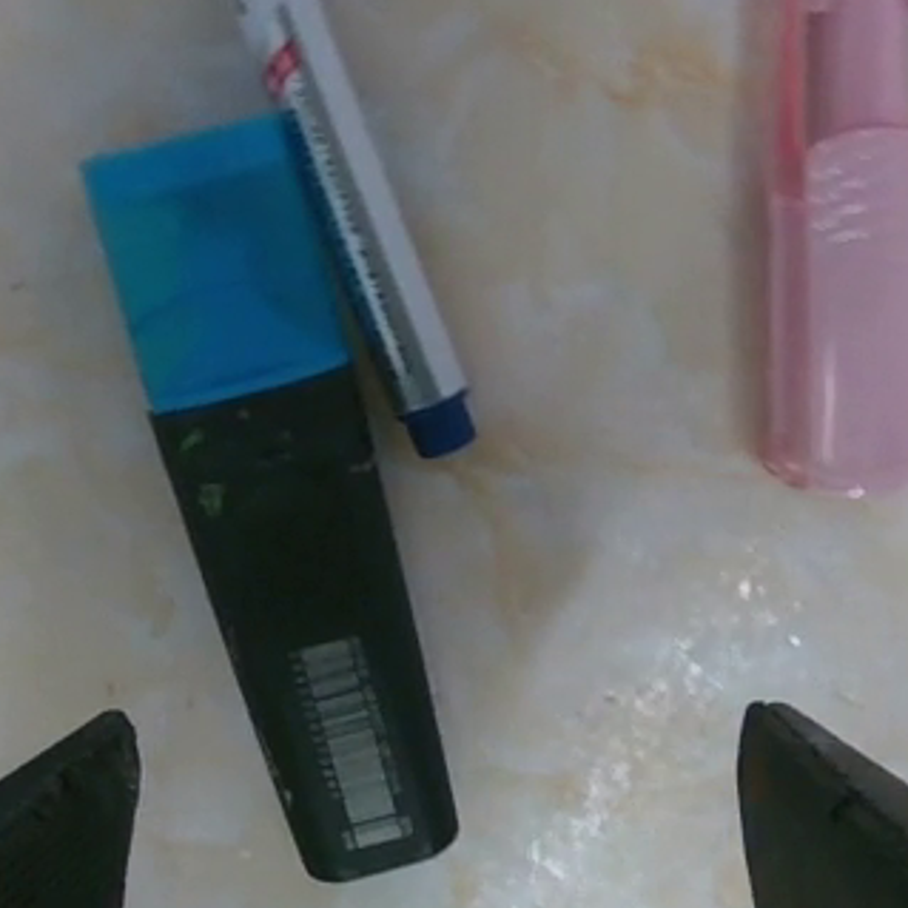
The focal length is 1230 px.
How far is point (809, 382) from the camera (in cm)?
16.8
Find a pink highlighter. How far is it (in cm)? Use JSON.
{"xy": [858, 434], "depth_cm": 16.9}
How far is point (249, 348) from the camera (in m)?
0.155
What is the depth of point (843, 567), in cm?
18.9
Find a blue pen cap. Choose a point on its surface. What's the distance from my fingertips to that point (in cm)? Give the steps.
Where the fingertips would meet: at (447, 735), depth: about 14.9 cm
Blue pen cap: at (220, 263), depth: about 15.3 cm
Forward = object depth - fingertip depth = 15.3 - 14.9 = 0.4 cm
Right of the fingertips: about -2.8 cm
Down from the fingertips: about -5.8 cm
Straight-line distance = sqrt(forward^2 + right^2 + down^2) = sqrt(0.4^2 + (-2.8)^2 + (-5.8)^2) = 6.5 cm
